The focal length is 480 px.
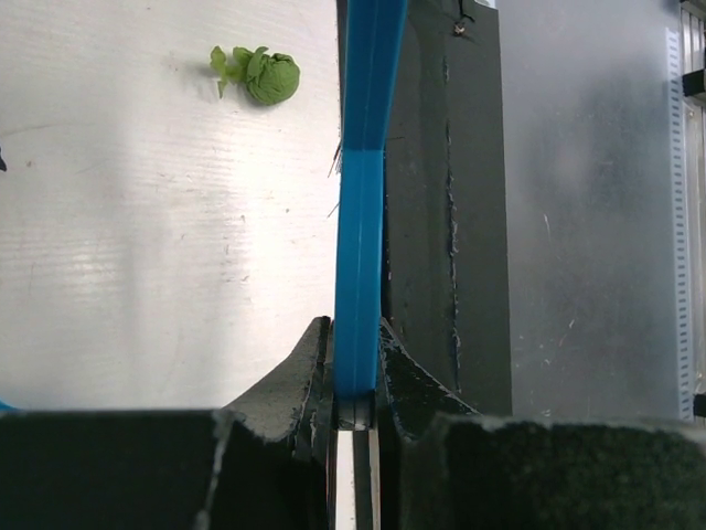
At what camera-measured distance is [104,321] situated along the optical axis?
0.239 metres

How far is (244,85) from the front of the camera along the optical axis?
0.283m

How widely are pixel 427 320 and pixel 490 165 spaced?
14.5 centimetres

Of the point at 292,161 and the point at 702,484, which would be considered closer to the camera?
the point at 702,484

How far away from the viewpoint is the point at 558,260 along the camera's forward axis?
452mm

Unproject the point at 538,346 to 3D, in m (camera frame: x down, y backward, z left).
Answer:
(0.075, -0.434, -0.172)

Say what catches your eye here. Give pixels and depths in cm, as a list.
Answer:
- green scrap [263, 75]: 26.7 cm

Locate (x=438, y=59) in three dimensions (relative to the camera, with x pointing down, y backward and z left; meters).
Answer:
(-0.161, -0.372, -0.068)

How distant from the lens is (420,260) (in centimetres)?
35.9

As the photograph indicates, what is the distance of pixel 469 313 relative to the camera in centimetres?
38.4

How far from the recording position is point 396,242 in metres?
0.347

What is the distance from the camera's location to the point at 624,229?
0.521 metres

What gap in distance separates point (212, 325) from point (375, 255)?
7.93 inches

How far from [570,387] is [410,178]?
0.891 feet

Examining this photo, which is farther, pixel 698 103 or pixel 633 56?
pixel 698 103

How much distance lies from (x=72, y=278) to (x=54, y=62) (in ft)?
0.341

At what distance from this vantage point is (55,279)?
228mm

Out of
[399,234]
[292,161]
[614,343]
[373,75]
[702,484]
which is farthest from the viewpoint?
[614,343]
